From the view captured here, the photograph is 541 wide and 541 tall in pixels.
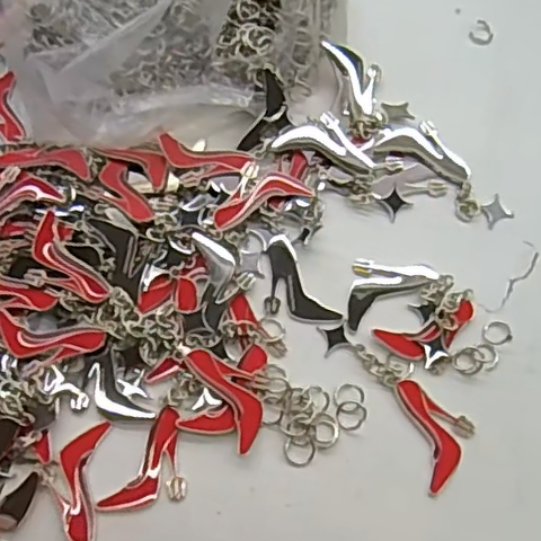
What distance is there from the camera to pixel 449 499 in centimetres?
27.2

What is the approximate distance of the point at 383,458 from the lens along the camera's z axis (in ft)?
0.904

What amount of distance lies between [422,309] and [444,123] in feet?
0.337

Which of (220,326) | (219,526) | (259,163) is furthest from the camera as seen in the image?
(259,163)

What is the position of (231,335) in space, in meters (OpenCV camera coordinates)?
(-0.017, 0.028, 0.293)

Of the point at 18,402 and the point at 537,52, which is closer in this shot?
the point at 18,402

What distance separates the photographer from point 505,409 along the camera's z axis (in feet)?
0.945

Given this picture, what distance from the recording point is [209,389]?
282 millimetres

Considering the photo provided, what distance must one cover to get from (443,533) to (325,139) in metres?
0.183

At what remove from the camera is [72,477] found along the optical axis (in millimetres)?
271

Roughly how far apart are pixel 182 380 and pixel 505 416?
0.139m

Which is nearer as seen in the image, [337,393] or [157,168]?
[337,393]

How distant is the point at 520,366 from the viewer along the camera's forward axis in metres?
0.295

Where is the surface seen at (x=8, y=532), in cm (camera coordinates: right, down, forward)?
(-10.1, 10.1, 26.3)

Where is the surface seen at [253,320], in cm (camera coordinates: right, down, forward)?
(-0.8, 2.2, 29.8)

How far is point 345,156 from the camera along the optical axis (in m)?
0.325

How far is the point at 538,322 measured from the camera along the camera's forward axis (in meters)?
0.301

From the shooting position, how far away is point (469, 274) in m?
0.310

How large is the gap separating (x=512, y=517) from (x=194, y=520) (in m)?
0.128

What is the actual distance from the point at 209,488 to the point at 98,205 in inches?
5.28

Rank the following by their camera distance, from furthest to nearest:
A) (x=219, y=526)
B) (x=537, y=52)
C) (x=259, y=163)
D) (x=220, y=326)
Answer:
(x=537, y=52) → (x=259, y=163) → (x=220, y=326) → (x=219, y=526)

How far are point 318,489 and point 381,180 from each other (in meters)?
0.145
